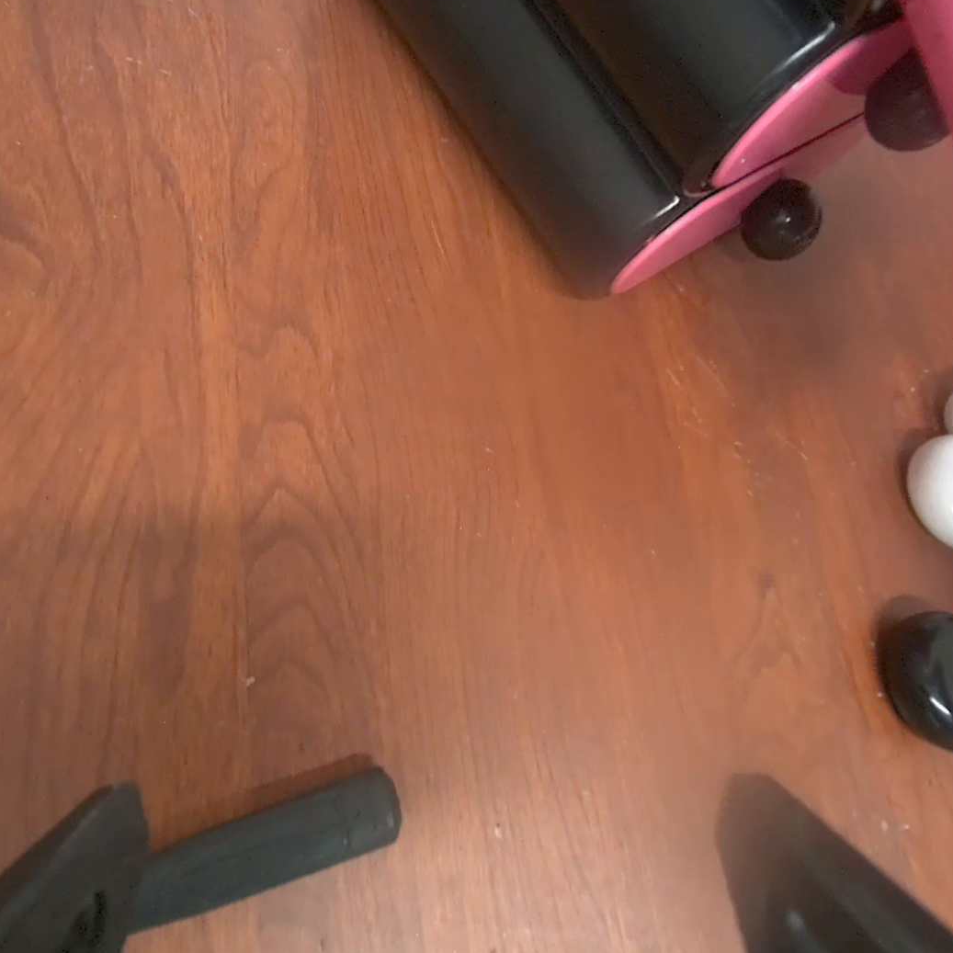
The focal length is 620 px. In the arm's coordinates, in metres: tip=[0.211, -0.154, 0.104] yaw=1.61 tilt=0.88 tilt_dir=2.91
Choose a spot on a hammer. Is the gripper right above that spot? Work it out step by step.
Hammer: pixel (266, 846)
Going straight down, the gripper lands at: (339, 751)
Error right in the image ≈ -0.020 m
Error up in the image ≈ -0.020 m
Image right, in the arm's axes = (cos(yaw), sin(yaw)) = (cos(1.61), sin(1.61)) = (-0.039, 0.999)
Image up, in the arm's axes = (-sin(yaw), cos(yaw)) = (-0.999, -0.039)
Move = error right * image right + error up * image up = -0.020 * (-0.039, 0.999) + (-0.020) * (-0.999, -0.039) = (0.021, -0.019) m
Target = tip + move = (0.211, -0.154) + (0.021, -0.019) = (0.232, -0.173) m
Distance to move = sqrt(0.021^2 + (-0.019)^2) = 0.028 m
Lined up (within 0.02 m)? 0.028 >= 0.02, so no
